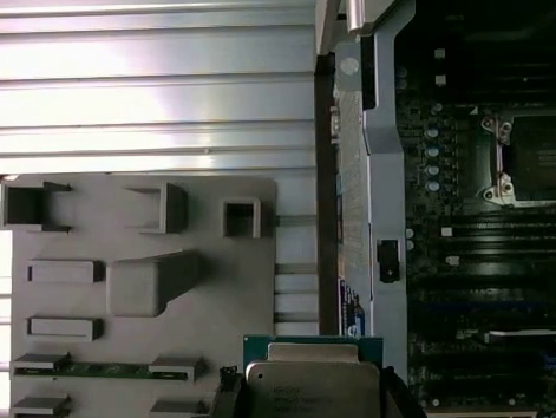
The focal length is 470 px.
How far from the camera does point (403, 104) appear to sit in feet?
1.21

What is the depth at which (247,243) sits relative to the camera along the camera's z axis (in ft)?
1.25

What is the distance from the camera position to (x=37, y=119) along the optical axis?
0.40 m

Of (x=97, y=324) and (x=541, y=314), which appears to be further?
(x=97, y=324)

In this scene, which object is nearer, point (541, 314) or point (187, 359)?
point (541, 314)

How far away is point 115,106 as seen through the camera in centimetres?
39.5

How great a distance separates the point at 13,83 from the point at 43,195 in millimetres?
101

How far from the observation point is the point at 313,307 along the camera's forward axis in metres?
0.38

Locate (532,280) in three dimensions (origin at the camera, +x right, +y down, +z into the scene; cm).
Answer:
(20.0, 5.6, 35.9)

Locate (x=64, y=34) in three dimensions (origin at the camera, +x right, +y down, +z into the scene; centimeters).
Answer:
(-18.0, -14.7, 40.0)

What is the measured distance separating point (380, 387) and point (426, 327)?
0.23 m

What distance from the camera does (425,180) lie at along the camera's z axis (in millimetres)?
365

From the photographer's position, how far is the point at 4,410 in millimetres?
391

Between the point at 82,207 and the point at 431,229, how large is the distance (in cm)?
28.3

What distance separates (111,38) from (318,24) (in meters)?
0.19

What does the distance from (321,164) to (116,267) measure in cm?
18.4

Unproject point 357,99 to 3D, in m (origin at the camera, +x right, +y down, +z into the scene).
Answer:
(0.042, -0.057, 0.248)

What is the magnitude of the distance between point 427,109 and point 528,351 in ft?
0.67

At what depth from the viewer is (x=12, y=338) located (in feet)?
1.26

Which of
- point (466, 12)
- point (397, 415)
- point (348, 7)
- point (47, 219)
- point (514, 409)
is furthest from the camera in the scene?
point (47, 219)

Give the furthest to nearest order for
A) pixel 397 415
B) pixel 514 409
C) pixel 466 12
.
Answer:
pixel 514 409
pixel 466 12
pixel 397 415

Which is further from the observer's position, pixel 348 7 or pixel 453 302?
pixel 453 302

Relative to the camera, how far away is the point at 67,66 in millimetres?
398
